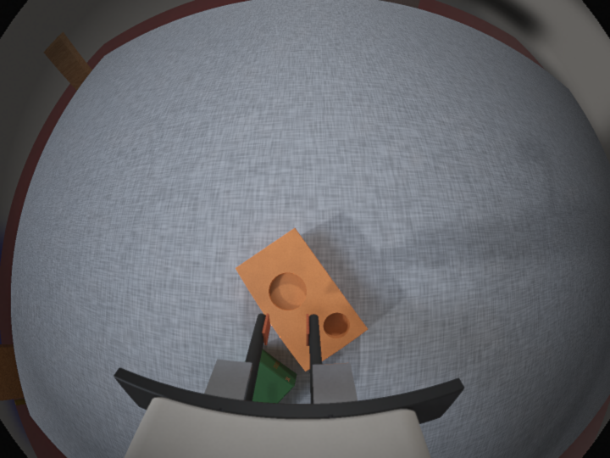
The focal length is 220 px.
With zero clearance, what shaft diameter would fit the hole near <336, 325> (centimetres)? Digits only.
1.8

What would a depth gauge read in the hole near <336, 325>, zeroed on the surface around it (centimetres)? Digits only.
0.9

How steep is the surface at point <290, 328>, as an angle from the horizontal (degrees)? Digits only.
0

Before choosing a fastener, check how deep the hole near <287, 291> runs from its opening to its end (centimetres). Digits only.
0.4

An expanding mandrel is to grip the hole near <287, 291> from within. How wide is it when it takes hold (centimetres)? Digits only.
2.5

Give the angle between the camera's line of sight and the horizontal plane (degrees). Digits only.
74

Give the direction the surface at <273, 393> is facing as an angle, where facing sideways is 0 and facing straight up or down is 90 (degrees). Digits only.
90

